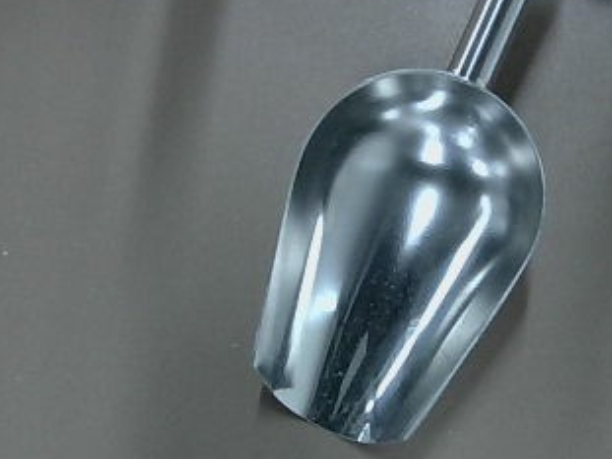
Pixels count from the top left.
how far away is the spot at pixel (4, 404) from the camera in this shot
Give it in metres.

About 0.394 metres.

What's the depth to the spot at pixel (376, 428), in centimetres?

About 35.3 centimetres.

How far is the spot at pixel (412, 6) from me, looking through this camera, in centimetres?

About 40.5 centimetres.

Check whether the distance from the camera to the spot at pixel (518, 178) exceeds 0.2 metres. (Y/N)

Y.

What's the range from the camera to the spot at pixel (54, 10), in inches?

About 16.8 inches.

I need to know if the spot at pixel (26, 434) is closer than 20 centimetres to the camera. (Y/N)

N.

